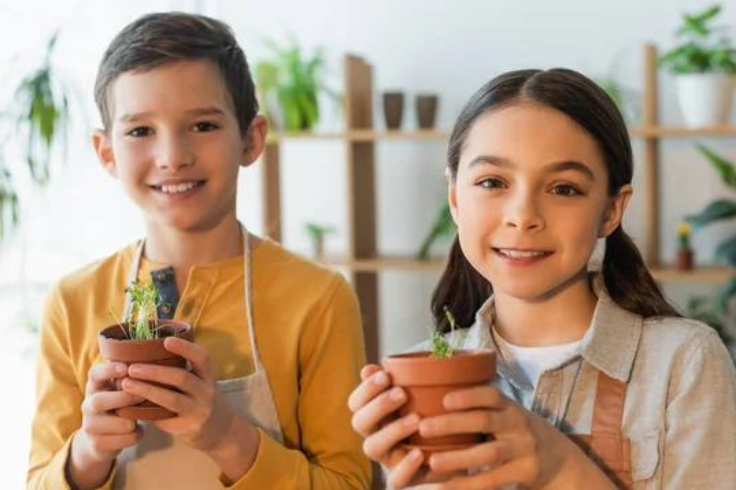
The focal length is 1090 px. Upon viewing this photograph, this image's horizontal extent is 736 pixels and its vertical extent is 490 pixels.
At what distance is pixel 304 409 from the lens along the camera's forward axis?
1.72m

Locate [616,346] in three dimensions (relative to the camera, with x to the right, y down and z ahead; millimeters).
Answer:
(342, 141, 1507)

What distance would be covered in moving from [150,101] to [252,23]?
11.0ft

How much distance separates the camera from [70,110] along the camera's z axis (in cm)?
335

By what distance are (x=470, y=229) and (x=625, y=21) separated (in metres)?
3.29

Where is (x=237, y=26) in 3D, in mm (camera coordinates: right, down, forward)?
(-590, -991, 4975)

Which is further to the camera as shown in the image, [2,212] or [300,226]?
[300,226]

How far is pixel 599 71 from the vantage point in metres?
4.53

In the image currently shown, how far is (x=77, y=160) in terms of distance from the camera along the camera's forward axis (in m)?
3.76

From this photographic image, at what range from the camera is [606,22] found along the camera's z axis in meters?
4.52

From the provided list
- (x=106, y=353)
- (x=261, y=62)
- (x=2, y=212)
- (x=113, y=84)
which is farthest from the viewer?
(x=261, y=62)

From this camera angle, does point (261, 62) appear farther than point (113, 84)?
Yes

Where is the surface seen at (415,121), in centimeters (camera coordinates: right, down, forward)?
(20, -52, 462)

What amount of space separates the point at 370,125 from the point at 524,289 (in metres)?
3.17

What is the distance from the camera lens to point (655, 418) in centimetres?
144

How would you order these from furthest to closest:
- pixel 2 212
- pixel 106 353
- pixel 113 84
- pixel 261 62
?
pixel 261 62
pixel 2 212
pixel 113 84
pixel 106 353

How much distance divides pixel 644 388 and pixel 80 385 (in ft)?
2.88

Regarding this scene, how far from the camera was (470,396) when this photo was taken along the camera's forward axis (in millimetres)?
1182

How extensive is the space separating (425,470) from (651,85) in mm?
3206

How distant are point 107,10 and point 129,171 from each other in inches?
97.4

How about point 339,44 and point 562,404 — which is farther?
point 339,44

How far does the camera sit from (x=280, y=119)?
4537mm

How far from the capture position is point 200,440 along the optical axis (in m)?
1.49
